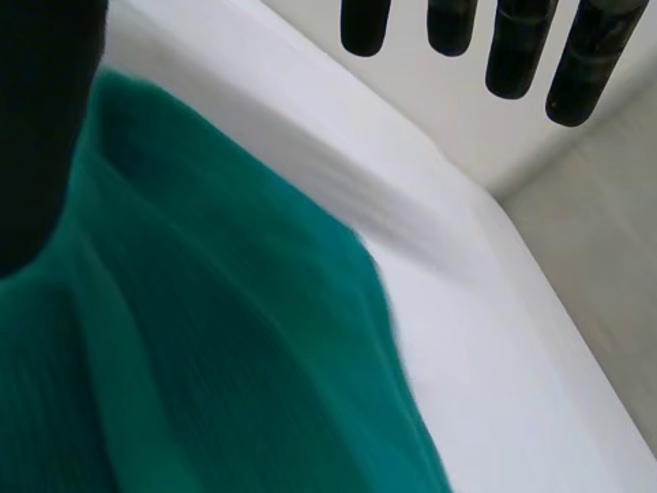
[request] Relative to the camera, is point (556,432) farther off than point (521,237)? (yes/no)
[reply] No
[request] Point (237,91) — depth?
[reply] ~14.5 inches
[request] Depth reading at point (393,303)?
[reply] ~12.9 inches
